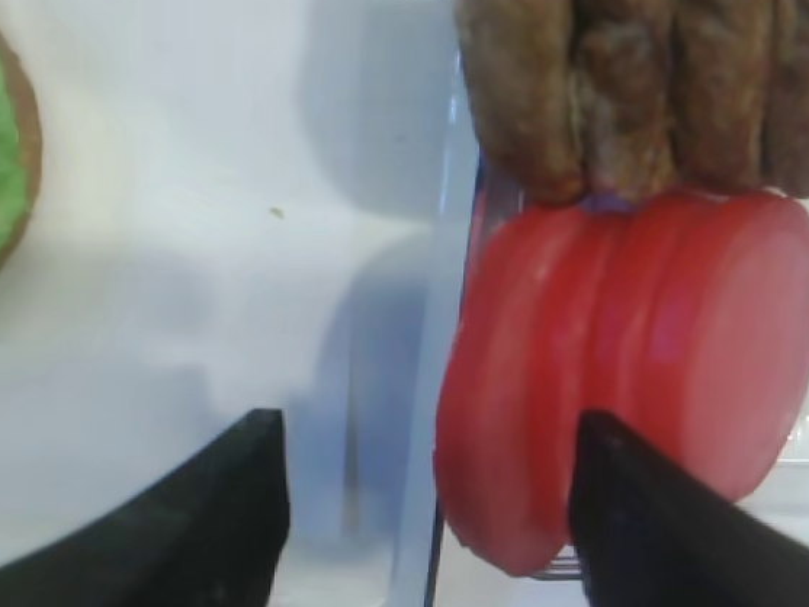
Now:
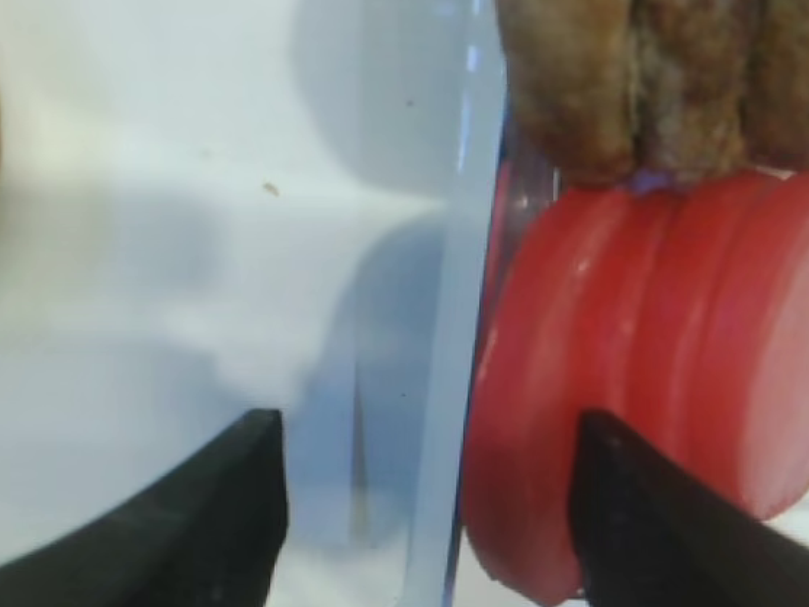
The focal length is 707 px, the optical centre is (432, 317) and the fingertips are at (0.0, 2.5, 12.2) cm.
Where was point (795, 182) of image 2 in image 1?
[729, 204]
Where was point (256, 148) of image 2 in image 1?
[263, 179]
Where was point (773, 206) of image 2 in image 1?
[708, 224]
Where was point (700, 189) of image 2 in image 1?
[642, 208]
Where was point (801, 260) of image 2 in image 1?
[732, 271]
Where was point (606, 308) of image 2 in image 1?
[562, 310]
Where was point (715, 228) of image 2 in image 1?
[655, 241]
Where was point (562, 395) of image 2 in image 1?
[523, 385]
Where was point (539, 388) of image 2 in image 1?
[502, 378]
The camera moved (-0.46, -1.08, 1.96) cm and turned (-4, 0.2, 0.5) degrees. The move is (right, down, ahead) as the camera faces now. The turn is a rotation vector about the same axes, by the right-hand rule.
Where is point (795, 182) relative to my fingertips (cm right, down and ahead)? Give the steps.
Same point in image 1: (729, 204)
Lens distortion: small
Corrected for the turn = (729, 204) rotated by (4, -0.2, -0.5) degrees = (729, 150)
Shift in x = 729 - 795 = -66 px
Pixels from centre = 729 - 432 = 297 px
Depth = (focal length * move right - pixels from centre * move ahead) / shift = (707 * (-0.46) - 297 * 1.96) / (-66) = (-325.22 - 582.12) / (-66) = -907.34 / (-66) = 13.7 cm
Right of the camera = (x - centre x) * depth / focal length = (795 - 432) * 13.7 / 707 = 7.0 cm
Down from the camera = (y - centre y) * depth / focal length = (182 - 317) * 13.7 / 707 = -2.6 cm
Offset = (right, down, depth) - fingertips = (7.0, -2.6, 13.7) - (0.0, 2.5, 12.2) = (7.0, -5.1, 1.5) cm
Would the fingertips close on that exact spot? no
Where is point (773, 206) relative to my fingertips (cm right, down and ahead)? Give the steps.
Same point in image 1: (708, 224)
Lens distortion: small
Corrected for the turn = (708, 224) rotated by (4, -0.2, -0.5) degrees = (707, 171)
Shift in x = 707 - 773 = -66 px
Pixels from centre = 707 - 432 = 275 px
Depth = (focal length * move right - pixels from centre * move ahead) / shift = (707 * (-0.46) - 275 * 1.96) / (-66) = (-325.22 - 539) / (-66) = -864.22 / (-66) = 13.1 cm
Right of the camera = (x - centre x) * depth / focal length = (773 - 432) * 13.1 / 707 = 6.3 cm
Down from the camera = (y - centre y) * depth / focal length = (206 - 317) * 13.1 / 707 = -2.1 cm
Offset = (right, down, depth) - fingertips = (6.3, -2.1, 13.1) - (0.0, 2.5, 12.2) = (6.3, -4.6, 0.9) cm
Would the fingertips close on that exact spot? no
